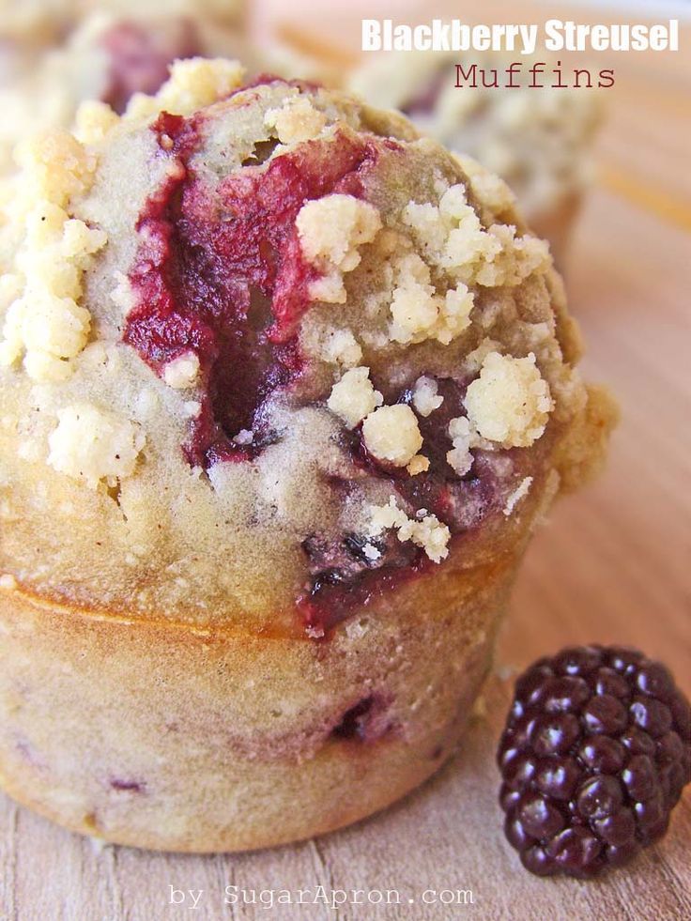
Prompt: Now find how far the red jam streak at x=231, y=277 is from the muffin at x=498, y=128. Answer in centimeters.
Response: 19 centimeters.

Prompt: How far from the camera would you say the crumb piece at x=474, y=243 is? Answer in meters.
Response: 0.18 meters.

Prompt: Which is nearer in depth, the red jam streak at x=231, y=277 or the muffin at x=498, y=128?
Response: The red jam streak.

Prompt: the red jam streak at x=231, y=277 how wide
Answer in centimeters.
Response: 2 centimeters.

